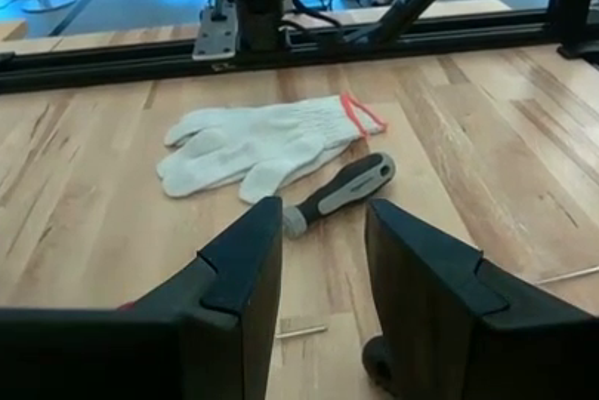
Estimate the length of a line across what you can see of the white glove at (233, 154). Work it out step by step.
Physical size ≈ 16.4 cm
Opposite edges: (161, 162), (348, 143)
Apparent size = √((348 − 161)² + (162 − 143)²) = 188 px
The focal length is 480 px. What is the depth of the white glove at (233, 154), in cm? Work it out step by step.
Distance from the camera = focal length × physical size / apparent size = 480 × 16.4 / 188 = 41.9 cm
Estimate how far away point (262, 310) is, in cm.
7.5
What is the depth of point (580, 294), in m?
0.28
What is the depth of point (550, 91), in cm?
48.3
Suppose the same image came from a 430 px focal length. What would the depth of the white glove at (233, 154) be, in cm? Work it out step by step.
Distance from the camera = focal length × physical size / apparent size = 430 × 16.4 / 188 = 37.5 cm
